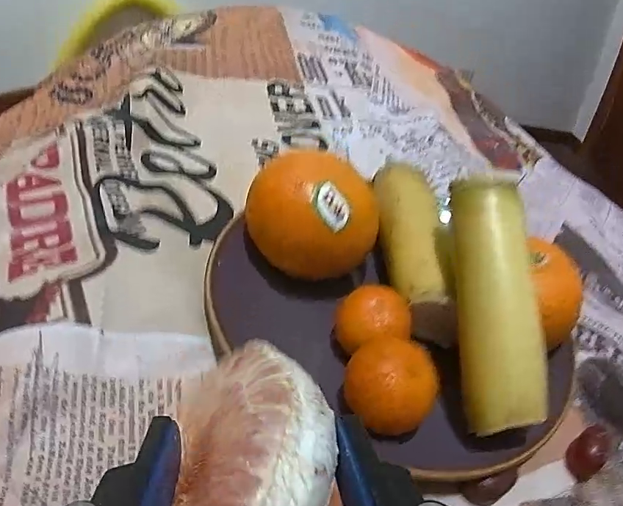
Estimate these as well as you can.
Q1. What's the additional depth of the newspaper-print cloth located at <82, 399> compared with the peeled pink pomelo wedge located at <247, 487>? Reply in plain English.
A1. Around 58 mm, I think.

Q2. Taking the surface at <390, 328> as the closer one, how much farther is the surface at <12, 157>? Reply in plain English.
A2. Roughly 179 mm farther from the camera.

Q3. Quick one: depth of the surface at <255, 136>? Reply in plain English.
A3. Close to 369 mm.

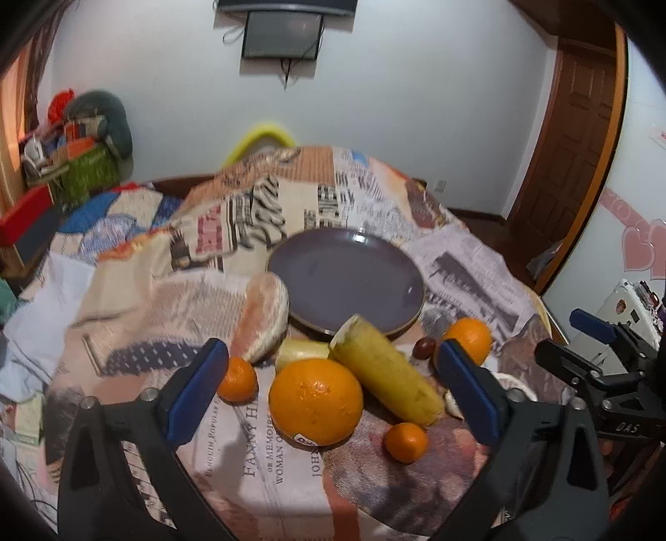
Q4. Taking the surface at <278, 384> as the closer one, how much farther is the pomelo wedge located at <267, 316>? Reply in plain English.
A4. Roughly 65 mm farther from the camera.

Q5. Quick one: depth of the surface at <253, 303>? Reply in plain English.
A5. Close to 232 mm.

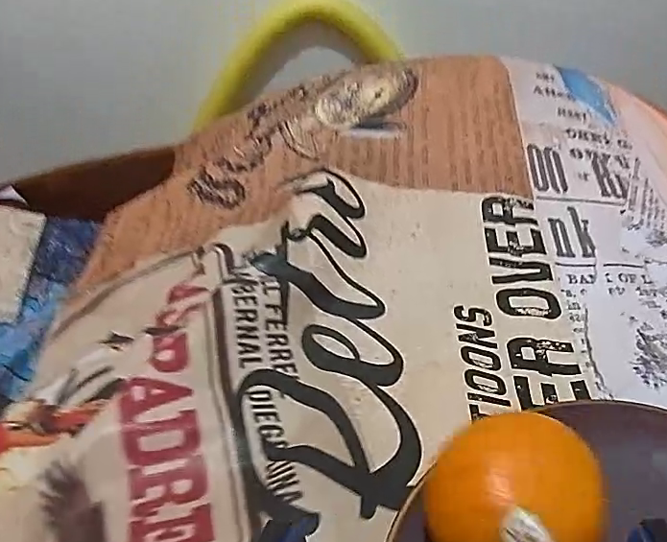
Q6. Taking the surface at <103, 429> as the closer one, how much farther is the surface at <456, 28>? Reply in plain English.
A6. Roughly 1036 mm farther from the camera.

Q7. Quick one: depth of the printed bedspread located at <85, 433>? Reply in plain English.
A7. Close to 251 mm.

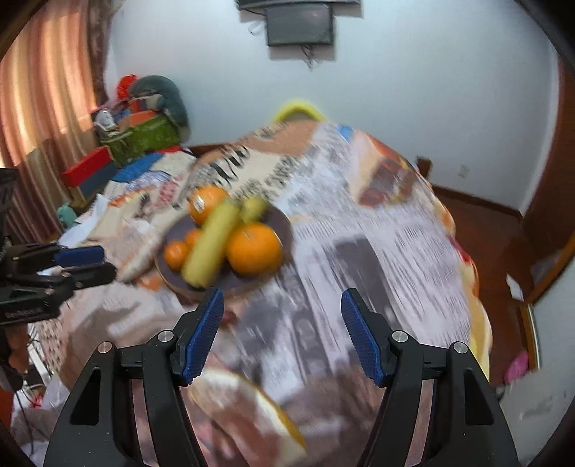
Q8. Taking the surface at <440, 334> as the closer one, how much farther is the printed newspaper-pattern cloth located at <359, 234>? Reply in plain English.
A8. Roughly 114 mm farther from the camera.

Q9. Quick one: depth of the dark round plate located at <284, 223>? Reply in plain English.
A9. Close to 310 mm.

